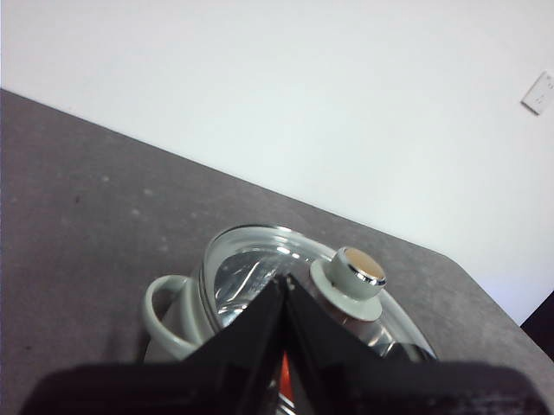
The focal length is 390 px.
[request] Pick the farther one: the lid at (260, 277) or the spot at pixel (318, 354).
a) the spot at pixel (318, 354)
b) the lid at (260, 277)
[reply] b)
[request] Please report the distance between the lens and the spot at pixel (272, 372).
a) 5.6 centimeters
b) 10.3 centimeters
c) 3.0 centimeters
d) 1.6 centimeters
[reply] b)
[request] Which is further off, the spot at pixel (516, 332) or the spot at pixel (207, 194)?
a) the spot at pixel (516, 332)
b) the spot at pixel (207, 194)
[reply] a)
[request] Measured from the camera, is the spot at pixel (165, 132) farther than the spot at pixel (41, 269)?
a) No
b) Yes
[reply] b)
[request] how far away is the spot at pixel (19, 282) from the camera in this shot
a) 55.6 centimeters
b) 37.8 centimeters
c) 25.8 centimeters
d) 17.5 centimeters
[reply] b)
[request] Say how far the spot at pixel (272, 372) is from the spot at pixel (41, 269).
a) 73.6 centimeters
b) 38.9 centimeters
[reply] b)
